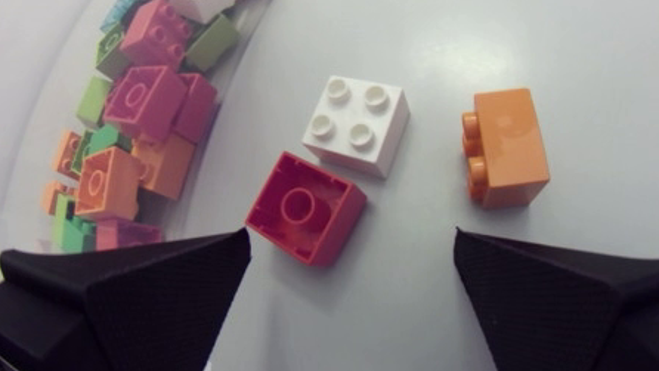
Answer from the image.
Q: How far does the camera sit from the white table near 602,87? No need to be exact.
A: 0.11 m
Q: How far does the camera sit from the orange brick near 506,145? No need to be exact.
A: 0.09 m
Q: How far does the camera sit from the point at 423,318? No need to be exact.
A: 0.11 m
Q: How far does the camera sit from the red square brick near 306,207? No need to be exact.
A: 0.12 m
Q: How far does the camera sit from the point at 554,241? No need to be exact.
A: 0.10 m
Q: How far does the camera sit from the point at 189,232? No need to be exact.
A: 0.16 m
